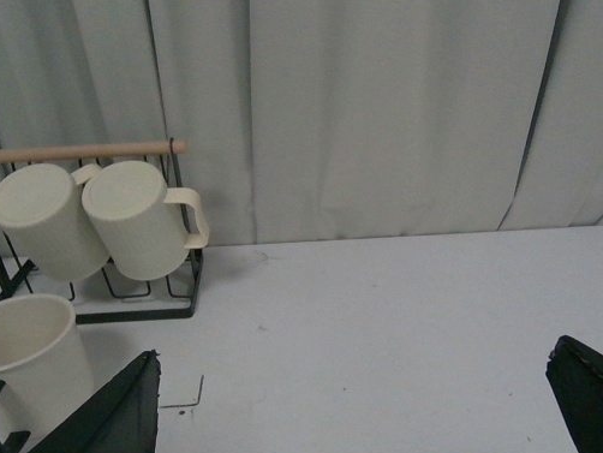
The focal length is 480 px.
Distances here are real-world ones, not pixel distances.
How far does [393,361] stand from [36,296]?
1.065ft

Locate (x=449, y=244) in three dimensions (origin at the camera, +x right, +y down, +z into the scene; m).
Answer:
(0.199, 0.025, 0.643)

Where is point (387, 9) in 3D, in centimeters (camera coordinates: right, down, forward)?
(8.5, -21.7, 48.5)

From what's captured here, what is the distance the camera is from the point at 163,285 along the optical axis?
1.820ft

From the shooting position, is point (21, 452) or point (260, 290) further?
point (260, 290)

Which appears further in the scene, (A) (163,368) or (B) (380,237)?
(B) (380,237)

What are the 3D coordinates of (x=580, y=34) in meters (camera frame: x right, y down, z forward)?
(0.288, -0.198, 0.502)

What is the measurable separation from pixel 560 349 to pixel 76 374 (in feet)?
1.254

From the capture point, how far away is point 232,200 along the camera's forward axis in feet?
1.956

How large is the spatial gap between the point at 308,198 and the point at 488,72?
9.74 inches

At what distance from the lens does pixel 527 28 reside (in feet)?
1.630

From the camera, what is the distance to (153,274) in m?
0.476

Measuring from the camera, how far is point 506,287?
0.555 m

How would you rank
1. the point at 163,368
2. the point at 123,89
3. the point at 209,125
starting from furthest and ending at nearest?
the point at 209,125 → the point at 123,89 → the point at 163,368

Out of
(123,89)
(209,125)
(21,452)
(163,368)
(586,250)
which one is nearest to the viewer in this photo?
(21,452)

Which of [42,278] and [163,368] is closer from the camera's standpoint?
[163,368]

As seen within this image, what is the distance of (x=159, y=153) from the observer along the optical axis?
483mm

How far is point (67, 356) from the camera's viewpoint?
14.43 inches

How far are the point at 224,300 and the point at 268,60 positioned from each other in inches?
10.40

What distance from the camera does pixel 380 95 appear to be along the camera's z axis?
533 millimetres

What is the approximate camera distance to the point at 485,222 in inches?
25.64

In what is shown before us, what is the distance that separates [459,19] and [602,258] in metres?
0.352

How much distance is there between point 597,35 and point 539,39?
6.0 centimetres
